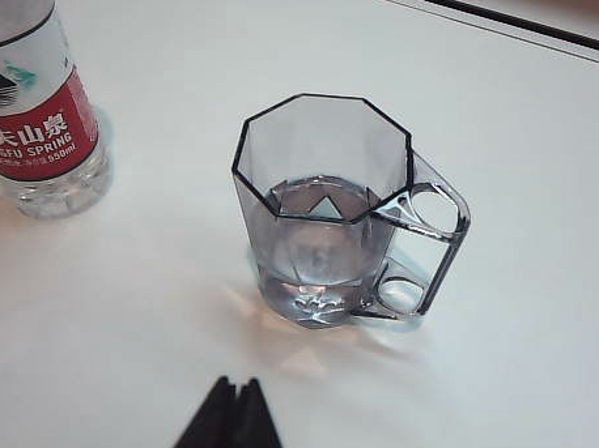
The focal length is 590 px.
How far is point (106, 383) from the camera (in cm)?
29.2
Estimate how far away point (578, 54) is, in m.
0.473
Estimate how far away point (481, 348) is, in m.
0.305
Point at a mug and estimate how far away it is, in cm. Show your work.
Location: (328, 174)
Edges: (328, 95), (379, 317)
Size in the image = sqrt((379 - 328)**2 + (317 - 95)**2) = 228 px
True size ~ 11.9 cm
Distance from the camera = focal length * true size / size in the image = 590 * 11.9 / 228 = 30.8 cm
